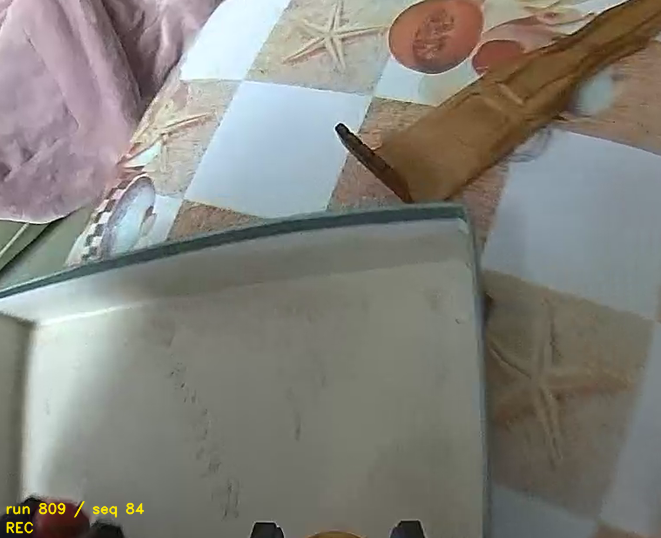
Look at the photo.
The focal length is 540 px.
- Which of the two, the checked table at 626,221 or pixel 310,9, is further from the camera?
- Pixel 310,9
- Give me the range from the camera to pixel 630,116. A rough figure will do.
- 180 millimeters
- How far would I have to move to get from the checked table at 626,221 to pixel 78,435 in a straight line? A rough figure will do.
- 225 millimeters
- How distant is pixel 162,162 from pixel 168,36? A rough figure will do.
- 305 millimeters
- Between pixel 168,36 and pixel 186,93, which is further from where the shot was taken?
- Pixel 168,36
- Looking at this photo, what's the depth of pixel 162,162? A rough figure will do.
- 240 millimeters
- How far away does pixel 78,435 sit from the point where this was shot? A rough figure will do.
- 197 millimeters
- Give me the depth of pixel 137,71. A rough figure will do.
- 478 millimeters
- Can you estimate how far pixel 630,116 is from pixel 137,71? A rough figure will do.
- 441 millimeters
